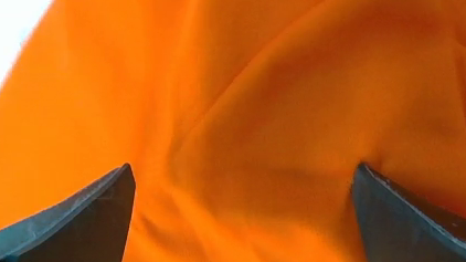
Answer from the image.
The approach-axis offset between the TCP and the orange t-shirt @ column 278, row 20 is thirty-seven millimetres.
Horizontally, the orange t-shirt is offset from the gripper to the right.
